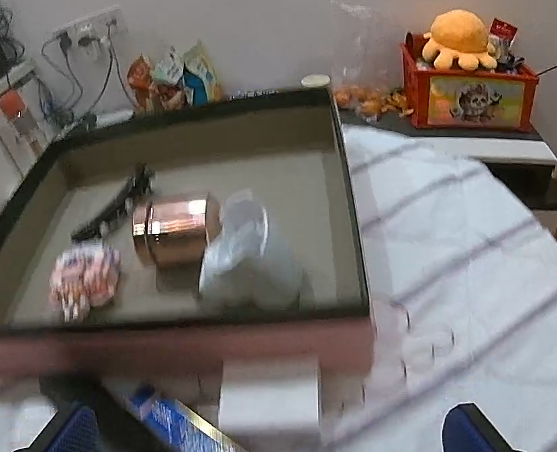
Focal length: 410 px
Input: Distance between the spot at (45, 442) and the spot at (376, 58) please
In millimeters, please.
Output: Approx. 1134 millimeters
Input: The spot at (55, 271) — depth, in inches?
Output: Approx. 10.6 inches
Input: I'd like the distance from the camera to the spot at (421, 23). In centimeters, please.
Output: Approx. 99.3 centimeters
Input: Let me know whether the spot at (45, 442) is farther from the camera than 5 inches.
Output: No
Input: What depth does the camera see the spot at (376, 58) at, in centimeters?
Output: Approx. 103.7 centimeters
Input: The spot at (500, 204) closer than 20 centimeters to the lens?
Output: No
